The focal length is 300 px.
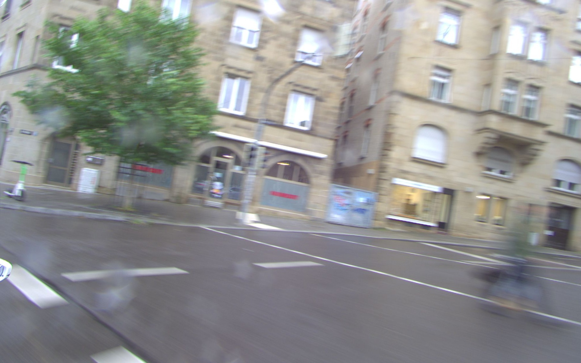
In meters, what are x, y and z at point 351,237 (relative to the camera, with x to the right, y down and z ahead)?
(2.47, 1.90, 12.39)

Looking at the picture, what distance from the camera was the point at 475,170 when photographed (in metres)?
17.8

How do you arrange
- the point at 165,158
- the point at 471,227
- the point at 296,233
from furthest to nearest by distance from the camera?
the point at 471,227 → the point at 296,233 → the point at 165,158

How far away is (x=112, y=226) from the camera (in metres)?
8.12

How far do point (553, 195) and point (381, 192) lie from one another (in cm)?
1153

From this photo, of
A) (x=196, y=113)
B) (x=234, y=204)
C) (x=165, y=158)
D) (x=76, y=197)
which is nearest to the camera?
(x=165, y=158)

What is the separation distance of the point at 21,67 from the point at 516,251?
20.2 metres

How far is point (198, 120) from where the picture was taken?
31.3 ft

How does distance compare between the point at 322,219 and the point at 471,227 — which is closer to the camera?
the point at 322,219

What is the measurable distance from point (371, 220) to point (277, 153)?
6.37 meters

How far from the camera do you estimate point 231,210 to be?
50.0ft

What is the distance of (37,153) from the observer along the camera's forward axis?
1368cm

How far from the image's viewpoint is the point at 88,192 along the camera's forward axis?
14.0m

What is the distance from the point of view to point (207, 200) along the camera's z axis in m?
15.5

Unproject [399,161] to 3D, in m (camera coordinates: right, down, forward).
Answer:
(6.13, -1.54, 16.97)

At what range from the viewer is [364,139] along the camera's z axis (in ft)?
67.0

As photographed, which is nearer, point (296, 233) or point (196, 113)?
point (196, 113)

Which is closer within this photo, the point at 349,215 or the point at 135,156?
the point at 135,156

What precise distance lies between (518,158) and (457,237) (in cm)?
645

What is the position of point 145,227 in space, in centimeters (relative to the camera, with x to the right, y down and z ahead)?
(-415, 104, 847)

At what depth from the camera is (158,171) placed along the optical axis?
49.3ft

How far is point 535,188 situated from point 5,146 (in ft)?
97.8

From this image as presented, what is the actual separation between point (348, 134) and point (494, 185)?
33.9 feet
